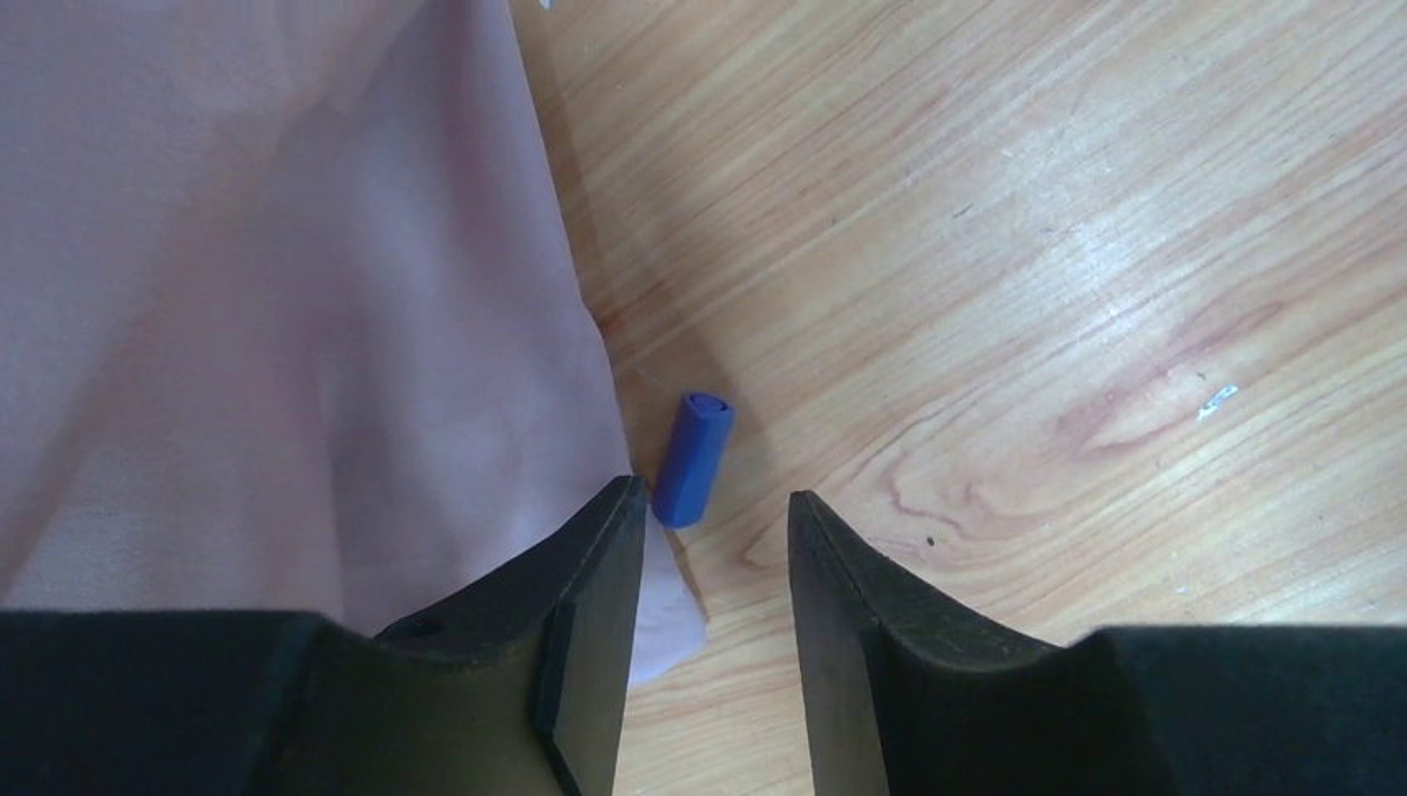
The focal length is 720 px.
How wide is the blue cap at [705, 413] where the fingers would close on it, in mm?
It measures about 13 mm.
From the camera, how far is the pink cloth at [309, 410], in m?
0.15 m.
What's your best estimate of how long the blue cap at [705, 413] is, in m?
I'd put the blue cap at [705, 413] at 0.03 m.
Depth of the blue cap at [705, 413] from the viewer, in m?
About 0.16 m.
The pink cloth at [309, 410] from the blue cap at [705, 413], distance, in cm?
About 8 cm apart.
